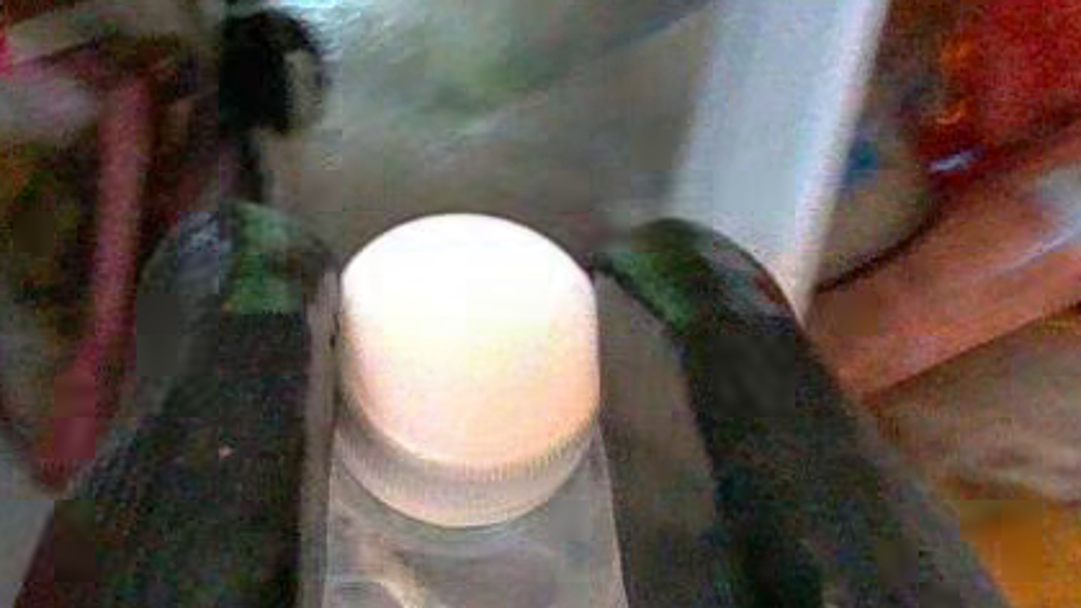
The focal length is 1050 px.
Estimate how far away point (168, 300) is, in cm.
8.4
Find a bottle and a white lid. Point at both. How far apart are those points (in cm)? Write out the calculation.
Bottle: at (443, 282), depth ≈ 9.5 cm
White lid: at (467, 354), depth ≈ 9.3 cm
Gap in the image plane ≈ 0.6 cm
Depth gap = 9.5 − 9.3 = 0.2 cm
Total distance = √(gap in the image plane² + depth gap²) = √(0.6² + 0.2²) = 0.6 cm
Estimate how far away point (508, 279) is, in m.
0.096
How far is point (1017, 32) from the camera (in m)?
0.313
